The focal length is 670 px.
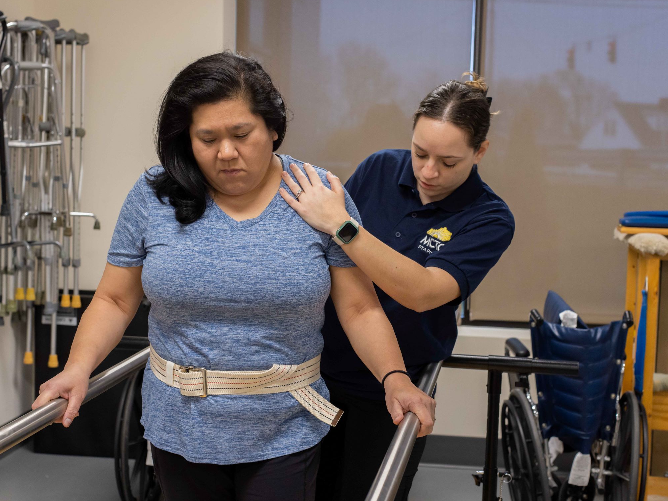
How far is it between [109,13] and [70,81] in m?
0.37

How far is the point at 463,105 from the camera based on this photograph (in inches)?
54.4

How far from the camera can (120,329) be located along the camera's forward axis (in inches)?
45.8

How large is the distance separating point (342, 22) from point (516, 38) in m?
0.83

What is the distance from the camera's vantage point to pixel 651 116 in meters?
3.19

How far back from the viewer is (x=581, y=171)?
323 centimetres

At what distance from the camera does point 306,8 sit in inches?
128

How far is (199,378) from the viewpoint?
1.05 meters

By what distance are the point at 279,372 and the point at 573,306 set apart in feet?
8.39

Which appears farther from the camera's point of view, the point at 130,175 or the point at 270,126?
the point at 130,175

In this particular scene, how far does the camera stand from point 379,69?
327 cm

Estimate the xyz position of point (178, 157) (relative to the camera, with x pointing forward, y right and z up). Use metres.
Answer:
(1.12, -0.26, 0.16)

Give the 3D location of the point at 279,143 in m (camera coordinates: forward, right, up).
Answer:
(1.19, -0.10, 0.19)

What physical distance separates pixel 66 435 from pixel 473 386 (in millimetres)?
1994

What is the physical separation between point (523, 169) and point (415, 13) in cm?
91

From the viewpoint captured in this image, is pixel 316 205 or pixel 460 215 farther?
pixel 460 215

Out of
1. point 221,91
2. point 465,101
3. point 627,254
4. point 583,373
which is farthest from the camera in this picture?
point 627,254

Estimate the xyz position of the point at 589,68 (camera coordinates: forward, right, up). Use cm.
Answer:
(318, 120, 86)

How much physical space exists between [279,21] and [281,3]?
85 millimetres

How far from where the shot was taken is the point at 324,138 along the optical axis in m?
3.32

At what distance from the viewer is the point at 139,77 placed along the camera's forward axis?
10.3ft

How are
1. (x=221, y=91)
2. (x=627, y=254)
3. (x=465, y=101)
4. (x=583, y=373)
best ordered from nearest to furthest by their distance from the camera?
1. (x=221, y=91)
2. (x=465, y=101)
3. (x=583, y=373)
4. (x=627, y=254)

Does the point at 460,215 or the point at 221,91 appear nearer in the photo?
the point at 221,91
